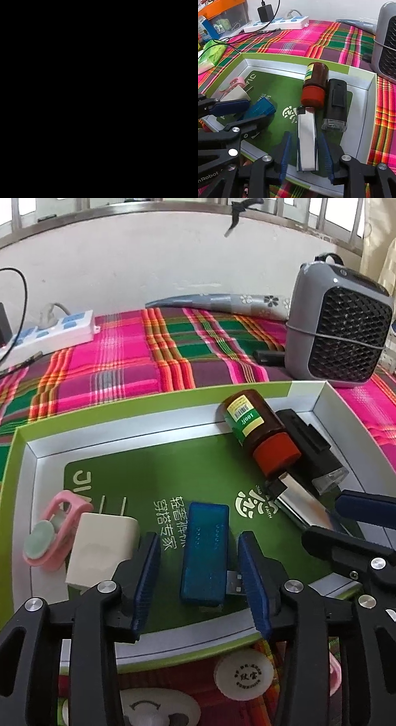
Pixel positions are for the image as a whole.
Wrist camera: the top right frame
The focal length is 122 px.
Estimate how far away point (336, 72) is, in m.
0.16
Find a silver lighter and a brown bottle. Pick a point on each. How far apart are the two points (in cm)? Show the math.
Silver lighter: at (307, 140), depth ~ 12.5 cm
Brown bottle: at (315, 84), depth ~ 13.9 cm
Offset in the image plane ~ 6.1 cm
Depth offset = 13.9 - 12.5 = 1.4 cm
Total distance = sqrt(offset in the image plane**2 + depth offset**2) = sqrt(6.1**2 + 1.4**2) = 6.3 cm
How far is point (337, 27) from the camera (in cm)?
31.2
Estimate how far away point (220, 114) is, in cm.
12.4
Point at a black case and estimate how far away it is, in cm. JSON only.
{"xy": [335, 102], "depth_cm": 13.0}
